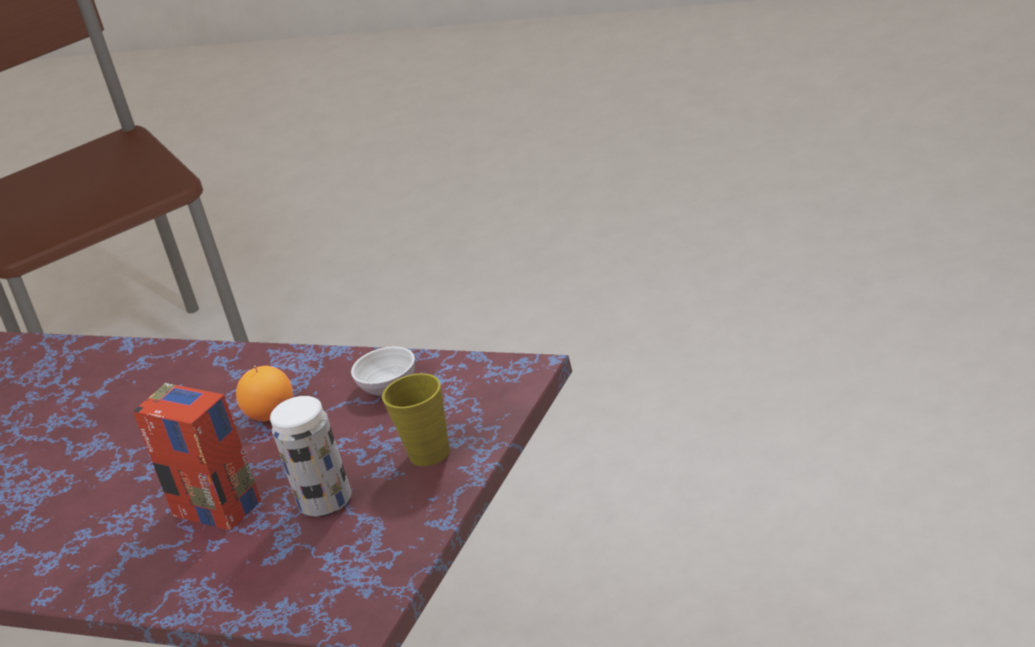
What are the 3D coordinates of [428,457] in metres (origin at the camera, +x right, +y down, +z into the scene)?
(-0.111, 0.167, 2.590)

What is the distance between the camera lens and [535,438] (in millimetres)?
3891

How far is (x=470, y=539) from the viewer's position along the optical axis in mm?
3670

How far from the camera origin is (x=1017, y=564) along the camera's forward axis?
3297 mm

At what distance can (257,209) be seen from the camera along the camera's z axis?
497.2cm

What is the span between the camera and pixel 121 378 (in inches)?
116.25

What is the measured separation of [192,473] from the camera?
2548mm

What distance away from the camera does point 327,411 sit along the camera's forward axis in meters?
2.759

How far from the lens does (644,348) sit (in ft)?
13.358

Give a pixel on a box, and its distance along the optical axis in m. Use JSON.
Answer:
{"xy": [197, 455], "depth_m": 2.519}

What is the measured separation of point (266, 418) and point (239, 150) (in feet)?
8.595

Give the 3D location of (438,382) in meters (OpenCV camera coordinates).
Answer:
(-0.098, 0.073, 2.573)

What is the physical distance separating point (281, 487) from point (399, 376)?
222 millimetres

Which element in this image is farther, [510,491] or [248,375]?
[510,491]

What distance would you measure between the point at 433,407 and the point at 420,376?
60 millimetres

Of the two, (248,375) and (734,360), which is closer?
(248,375)

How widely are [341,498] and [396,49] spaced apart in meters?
3.209

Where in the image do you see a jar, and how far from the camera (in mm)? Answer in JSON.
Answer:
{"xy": [310, 456], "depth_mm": 2503}

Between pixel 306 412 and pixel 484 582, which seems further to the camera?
pixel 484 582
